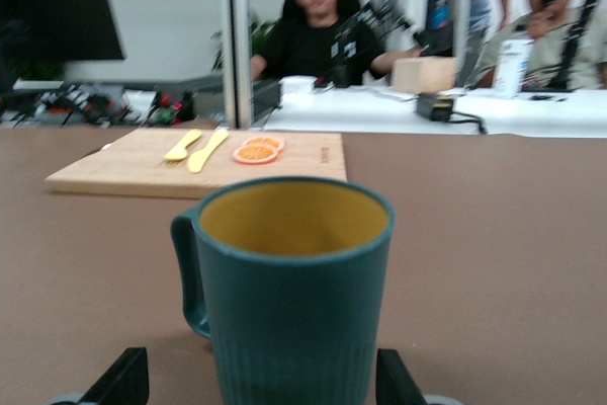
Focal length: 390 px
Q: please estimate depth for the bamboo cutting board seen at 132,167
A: approx. 18.1 in
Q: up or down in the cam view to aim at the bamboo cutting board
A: up
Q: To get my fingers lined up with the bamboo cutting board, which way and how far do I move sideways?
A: 6.8 in to the left
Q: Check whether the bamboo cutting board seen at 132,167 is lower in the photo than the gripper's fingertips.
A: no
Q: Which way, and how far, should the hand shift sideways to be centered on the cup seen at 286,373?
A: 0.4 in to the right
